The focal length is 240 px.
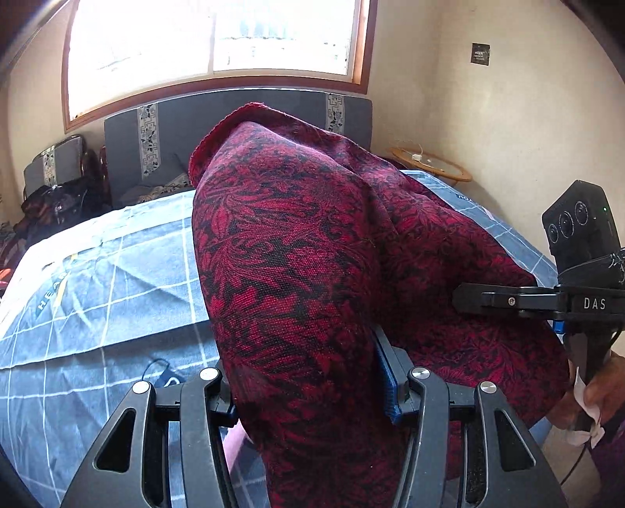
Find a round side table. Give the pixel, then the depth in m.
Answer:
[430,163], 1.288 m

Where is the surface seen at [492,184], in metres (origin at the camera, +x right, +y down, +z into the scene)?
(1.281, -0.567, 1.303)

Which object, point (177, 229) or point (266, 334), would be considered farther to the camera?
point (177, 229)

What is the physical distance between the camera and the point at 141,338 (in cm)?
23.1

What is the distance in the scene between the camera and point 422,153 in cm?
148.9

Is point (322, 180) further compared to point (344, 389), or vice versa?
point (322, 180)

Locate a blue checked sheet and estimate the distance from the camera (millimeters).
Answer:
(109, 274), 295 millimeters

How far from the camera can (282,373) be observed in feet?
0.236

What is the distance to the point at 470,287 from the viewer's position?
0.151 meters

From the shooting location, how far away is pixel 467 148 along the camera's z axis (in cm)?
140.1

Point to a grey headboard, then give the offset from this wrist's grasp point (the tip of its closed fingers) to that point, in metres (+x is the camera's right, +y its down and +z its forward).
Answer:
(128, 145), offset (-0.974, -0.659, 0.735)

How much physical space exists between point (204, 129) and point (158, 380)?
1.214 m

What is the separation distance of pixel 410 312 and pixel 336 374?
9.2 cm

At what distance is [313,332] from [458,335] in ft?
0.430

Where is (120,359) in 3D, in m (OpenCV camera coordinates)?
(-0.232, 0.115, 0.203)

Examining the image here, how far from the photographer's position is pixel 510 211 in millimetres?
1220

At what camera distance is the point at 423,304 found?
0.149 metres

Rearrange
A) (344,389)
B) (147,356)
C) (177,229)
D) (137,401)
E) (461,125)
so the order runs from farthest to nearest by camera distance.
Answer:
(461,125), (177,229), (147,356), (344,389), (137,401)

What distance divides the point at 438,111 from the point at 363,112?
32.67 inches

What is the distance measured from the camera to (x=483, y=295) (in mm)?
146
